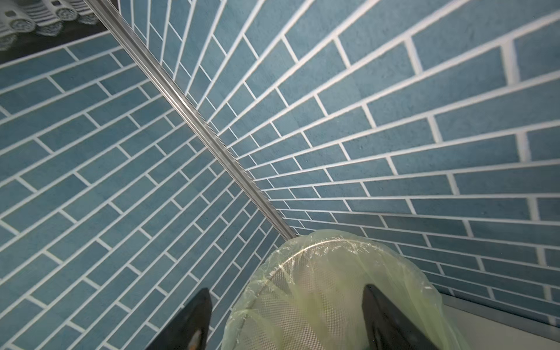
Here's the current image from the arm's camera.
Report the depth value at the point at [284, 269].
The depth is 32.8cm.
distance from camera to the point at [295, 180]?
The point at [295, 180] sits about 48.7cm away.
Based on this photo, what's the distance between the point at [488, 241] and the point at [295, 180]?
That's roughly 34.7cm.
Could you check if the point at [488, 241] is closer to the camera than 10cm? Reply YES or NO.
NO
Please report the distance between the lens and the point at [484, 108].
Depth: 19.5cm.
